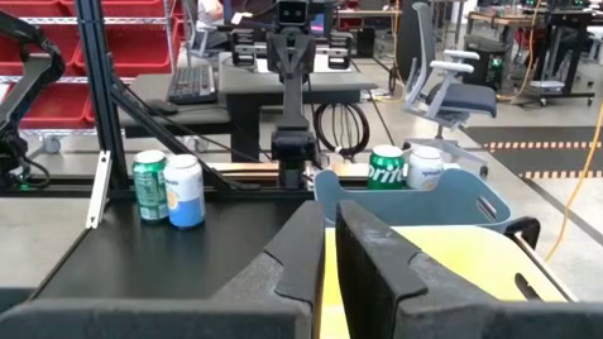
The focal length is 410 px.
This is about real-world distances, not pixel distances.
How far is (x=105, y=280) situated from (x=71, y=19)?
2.020 m

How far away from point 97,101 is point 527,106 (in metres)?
4.236

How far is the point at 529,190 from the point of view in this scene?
2.561 meters

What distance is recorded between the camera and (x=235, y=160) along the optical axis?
1.078 metres

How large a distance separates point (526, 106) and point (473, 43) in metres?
0.869

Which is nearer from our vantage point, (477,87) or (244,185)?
(244,185)

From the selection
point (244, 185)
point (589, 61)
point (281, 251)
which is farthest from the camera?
point (589, 61)

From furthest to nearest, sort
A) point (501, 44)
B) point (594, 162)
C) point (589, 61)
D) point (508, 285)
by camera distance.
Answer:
point (589, 61), point (501, 44), point (594, 162), point (508, 285)

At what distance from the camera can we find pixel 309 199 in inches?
33.06

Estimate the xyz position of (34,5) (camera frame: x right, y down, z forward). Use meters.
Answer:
(-1.403, -0.859, 2.065)

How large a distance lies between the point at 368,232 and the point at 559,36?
5004 millimetres

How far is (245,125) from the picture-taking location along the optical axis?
112.9 cm

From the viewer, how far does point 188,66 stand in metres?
1.533

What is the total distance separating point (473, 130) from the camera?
11.281 ft

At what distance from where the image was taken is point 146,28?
7.225 ft

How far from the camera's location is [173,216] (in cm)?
73.0

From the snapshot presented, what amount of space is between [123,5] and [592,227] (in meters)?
2.755

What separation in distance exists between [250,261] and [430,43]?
7.649 ft

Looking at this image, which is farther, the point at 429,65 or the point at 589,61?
the point at 589,61

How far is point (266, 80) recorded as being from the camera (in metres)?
1.161

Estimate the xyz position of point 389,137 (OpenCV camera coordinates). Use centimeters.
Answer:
(65.2, -24.1, 306.9)

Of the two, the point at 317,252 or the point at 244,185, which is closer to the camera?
the point at 317,252

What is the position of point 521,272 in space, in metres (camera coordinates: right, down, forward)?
(0.254, 0.119, 0.488)
